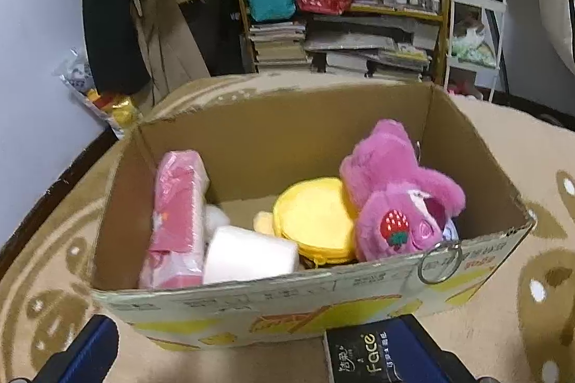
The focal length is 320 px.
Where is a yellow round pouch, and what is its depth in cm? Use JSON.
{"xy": [315, 219], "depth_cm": 23.2}
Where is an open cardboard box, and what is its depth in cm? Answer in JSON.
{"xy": [310, 307], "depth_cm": 16.8}
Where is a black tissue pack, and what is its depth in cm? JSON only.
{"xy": [362, 364], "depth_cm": 18.5}
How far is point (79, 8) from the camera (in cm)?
87.6
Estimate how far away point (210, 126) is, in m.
0.239
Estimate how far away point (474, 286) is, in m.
0.184
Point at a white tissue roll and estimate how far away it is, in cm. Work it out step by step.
Location: (250, 258)
Edges: (206, 256), (297, 248)
Size in the image = √((297 − 206)² + (256 − 248)²) = 91 px
Physical size ≈ 5.3 cm
Distance from the camera = focal length × physical size ÷ size in the image = 320 × 5.3 ÷ 91 = 18.6 cm
